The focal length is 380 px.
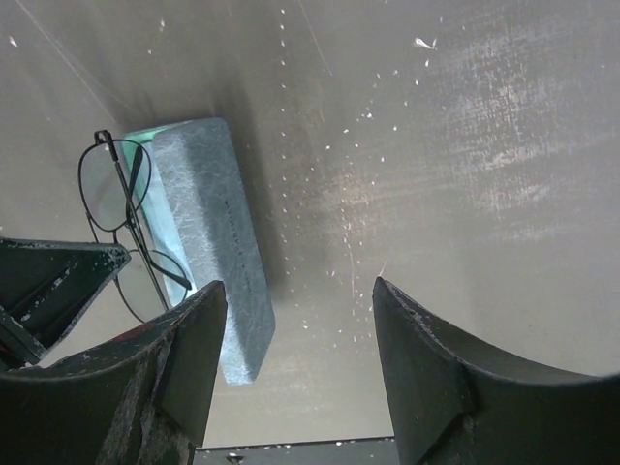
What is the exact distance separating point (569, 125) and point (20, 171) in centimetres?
39.6

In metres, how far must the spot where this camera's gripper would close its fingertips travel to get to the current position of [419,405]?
0.07

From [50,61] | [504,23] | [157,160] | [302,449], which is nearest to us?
[157,160]

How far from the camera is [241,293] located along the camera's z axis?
23.1 cm

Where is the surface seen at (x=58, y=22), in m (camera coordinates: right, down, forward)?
(-0.167, -0.141, 0.249)

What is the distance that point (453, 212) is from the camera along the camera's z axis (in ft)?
0.83

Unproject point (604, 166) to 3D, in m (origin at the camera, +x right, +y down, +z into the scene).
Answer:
(0.177, -0.042, 0.226)

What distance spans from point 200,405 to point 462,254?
0.21m

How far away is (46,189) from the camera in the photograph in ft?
1.00

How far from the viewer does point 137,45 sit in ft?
0.81

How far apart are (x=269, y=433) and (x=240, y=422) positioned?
0.102ft

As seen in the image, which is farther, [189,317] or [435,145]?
[435,145]

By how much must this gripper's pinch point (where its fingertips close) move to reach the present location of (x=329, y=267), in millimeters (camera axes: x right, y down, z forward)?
(19, 4, 140)

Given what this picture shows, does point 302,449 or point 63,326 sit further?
point 302,449

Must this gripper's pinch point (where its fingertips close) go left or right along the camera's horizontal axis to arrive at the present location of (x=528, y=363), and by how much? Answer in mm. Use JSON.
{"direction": "right", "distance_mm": 48}

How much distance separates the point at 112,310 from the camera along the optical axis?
34.9 centimetres

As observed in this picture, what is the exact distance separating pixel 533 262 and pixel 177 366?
0.819 feet

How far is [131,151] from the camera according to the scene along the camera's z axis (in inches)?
10.50

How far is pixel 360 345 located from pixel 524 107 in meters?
0.21

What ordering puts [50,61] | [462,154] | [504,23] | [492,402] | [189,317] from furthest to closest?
[50,61]
[462,154]
[504,23]
[189,317]
[492,402]

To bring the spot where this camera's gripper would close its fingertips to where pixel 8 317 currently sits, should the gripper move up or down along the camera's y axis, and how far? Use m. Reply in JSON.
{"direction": "down", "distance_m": 0.020}

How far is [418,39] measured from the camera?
21.6 centimetres

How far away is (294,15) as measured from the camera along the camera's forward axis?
0.732 ft

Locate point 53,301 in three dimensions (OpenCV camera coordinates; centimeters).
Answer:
(-14.3, 3.7, 21.0)

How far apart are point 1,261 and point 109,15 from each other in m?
0.17

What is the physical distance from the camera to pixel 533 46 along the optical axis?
208mm

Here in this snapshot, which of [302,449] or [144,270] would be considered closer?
[144,270]
